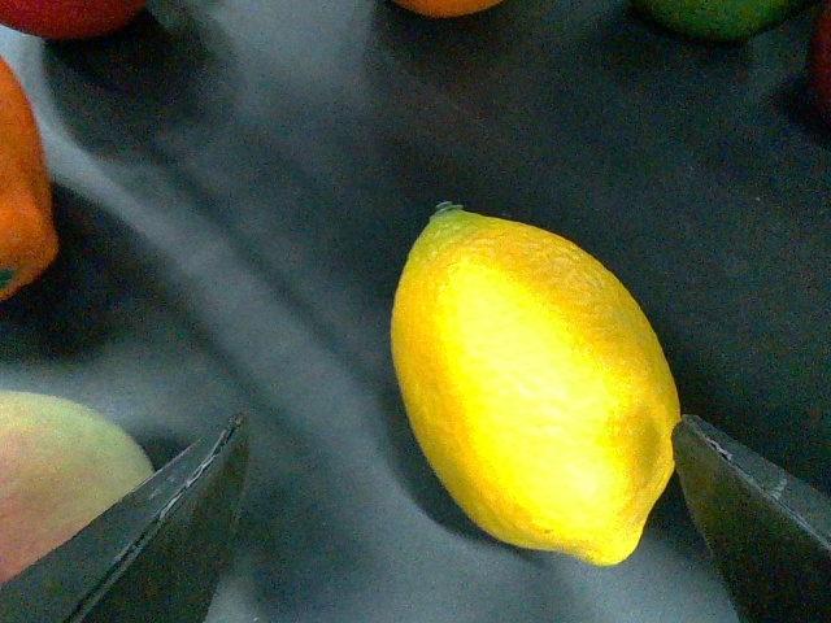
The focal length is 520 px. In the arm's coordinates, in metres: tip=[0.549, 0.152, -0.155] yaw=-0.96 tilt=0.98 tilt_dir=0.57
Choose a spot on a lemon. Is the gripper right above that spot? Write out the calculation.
Lemon: at (533, 382)
Spot straight below the gripper: (448, 445)
Error right in the image ≈ 0.016 m
Error up in the image ≈ 0.011 m
Image right, in the arm's axes = (cos(yaw), sin(yaw)) = (cos(-0.96), sin(-0.96)) = (0.574, -0.819)
Image up, in the arm's axes = (-sin(yaw), cos(yaw)) = (0.819, 0.574)
Move = error right × image right + error up × image up = 0.016 × (0.574, -0.819) + 0.011 × (0.819, 0.574) = (0.018, -0.007) m
Goal = tip + move = (0.549, 0.152) + (0.018, -0.007) = (0.567, 0.145) m
Distance to move = √(0.018² + (-0.007)²) = 0.019 m
Lined up (within 0.02 m)? 0.019 < 0.02, so yes
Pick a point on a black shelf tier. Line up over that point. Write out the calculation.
Black shelf tier: at (261, 260)
Spot straight below the gripper: (448, 445)
Error right in the image ≈ -0.059 m
Error up in the image ≈ 0.074 m
Image right, in the arm's axes = (cos(yaw), sin(yaw)) = (cos(-0.96), sin(-0.96)) = (0.574, -0.819)
Image up, in the arm's axes = (-sin(yaw), cos(yaw)) = (0.819, 0.574)
Move = error right × image right + error up × image up = -0.059 × (0.574, -0.819) + 0.074 × (0.819, 0.574) = (0.027, 0.091) m
Goal = tip + move = (0.549, 0.152) + (0.027, 0.091) = (0.576, 0.243) m
Distance to move = √(0.027² + 0.091²) = 0.095 m
Lined up already (within 0.02 m)? 0.095 ≥ 0.02, so no
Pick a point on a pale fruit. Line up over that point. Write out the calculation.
Pale fruit: at (52, 482)
Spot straight below the gripper: (448, 445)
Error right in the image ≈ -0.080 m
Error up in the image ≈ -0.010 m
Image right, in the arm's axes = (cos(yaw), sin(yaw)) = (cos(-0.96), sin(-0.96)) = (0.574, -0.819)
Image up, in the arm's axes = (-sin(yaw), cos(yaw)) = (0.819, 0.574)
Move = error right × image right + error up × image up = -0.080 × (0.574, -0.819) + (-0.010) × (0.819, 0.574) = (-0.054, 0.060) m
Goal = tip + move = (0.549, 0.152) + (-0.054, 0.060) = (0.495, 0.212) m
Distance to move = √((-0.054)² + 0.060²) = 0.081 m
Lined up already (within 0.02 m)? 0.081 ≥ 0.02, so no
